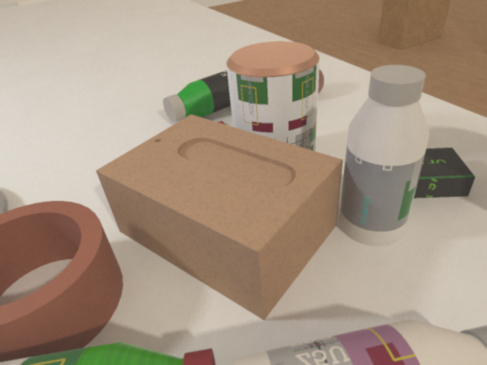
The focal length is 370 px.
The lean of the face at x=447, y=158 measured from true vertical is 90 deg.
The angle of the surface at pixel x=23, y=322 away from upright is 0 deg.
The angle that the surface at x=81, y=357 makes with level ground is 28 deg.
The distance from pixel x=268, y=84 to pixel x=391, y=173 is 107 mm.
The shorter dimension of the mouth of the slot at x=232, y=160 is 31 mm.
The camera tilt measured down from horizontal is 37 deg.
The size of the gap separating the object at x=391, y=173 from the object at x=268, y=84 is 47 mm.
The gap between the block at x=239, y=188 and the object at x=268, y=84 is 6 mm.
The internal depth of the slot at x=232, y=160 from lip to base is 4 mm.
